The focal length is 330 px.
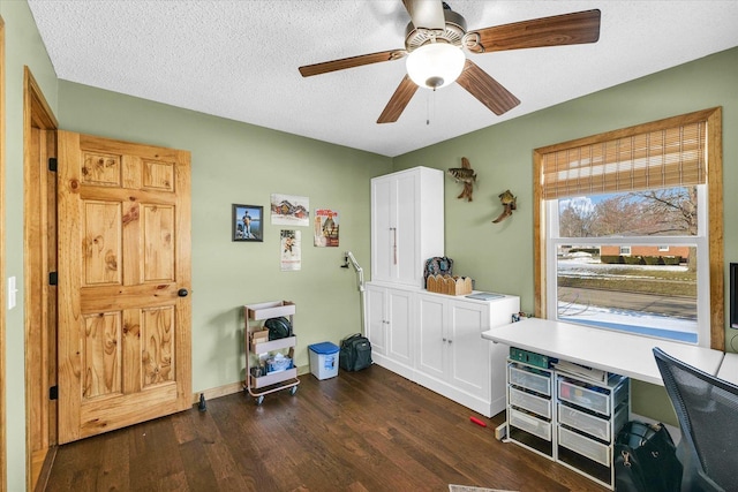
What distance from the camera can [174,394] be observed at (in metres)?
2.74

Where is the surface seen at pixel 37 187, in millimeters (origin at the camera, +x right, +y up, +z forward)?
(-2168, 385, 2180)

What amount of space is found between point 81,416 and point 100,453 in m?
0.33

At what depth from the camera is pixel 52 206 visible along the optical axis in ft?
7.59

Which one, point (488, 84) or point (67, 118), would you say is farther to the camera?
point (67, 118)

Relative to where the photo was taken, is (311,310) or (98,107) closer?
(98,107)

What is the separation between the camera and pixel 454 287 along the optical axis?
3.10 meters

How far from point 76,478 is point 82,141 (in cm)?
220

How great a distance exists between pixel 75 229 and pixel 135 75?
3.84 feet

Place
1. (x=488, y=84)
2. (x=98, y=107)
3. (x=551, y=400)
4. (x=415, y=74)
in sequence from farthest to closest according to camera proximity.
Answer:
(x=98, y=107) → (x=551, y=400) → (x=488, y=84) → (x=415, y=74)

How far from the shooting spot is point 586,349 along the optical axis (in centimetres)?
206

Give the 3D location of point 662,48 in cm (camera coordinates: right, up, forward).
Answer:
(178, 120, 202)

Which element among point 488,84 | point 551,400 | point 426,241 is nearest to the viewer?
point 488,84

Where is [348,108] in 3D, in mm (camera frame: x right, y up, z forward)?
(-176, 1196, 2904)

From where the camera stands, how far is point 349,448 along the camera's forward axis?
2.29 metres

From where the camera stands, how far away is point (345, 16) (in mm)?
1735

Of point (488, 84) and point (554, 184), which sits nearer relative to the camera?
point (488, 84)

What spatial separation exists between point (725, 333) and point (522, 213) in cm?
151

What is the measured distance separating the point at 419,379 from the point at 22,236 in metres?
3.09

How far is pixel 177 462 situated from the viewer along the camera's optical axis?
2.15m

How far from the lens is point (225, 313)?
122 inches

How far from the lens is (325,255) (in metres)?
3.80

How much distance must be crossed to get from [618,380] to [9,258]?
10.4ft
